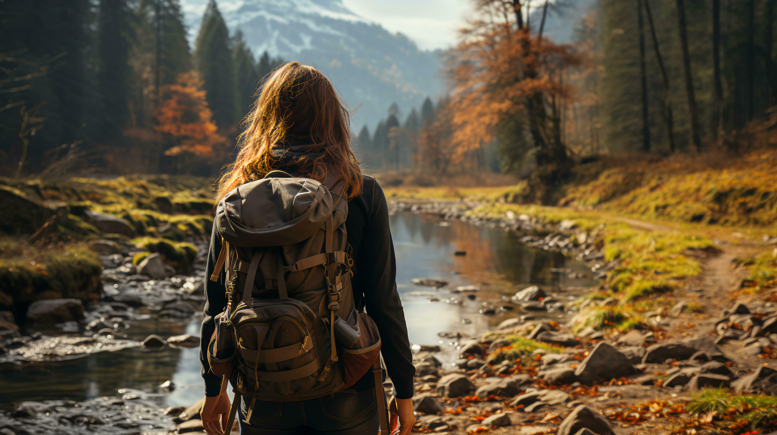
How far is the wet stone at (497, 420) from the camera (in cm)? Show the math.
Opposite edges: (481, 423), (509, 418)
True span ≈ 23.6 cm
Apparent span = √((509 - 481)² + (423 - 418)²) = 28 px
Focal length ≈ 510 px
Depth = focal length × true span / apparent span = 510 × 23.6 / 28 = 429.9 cm
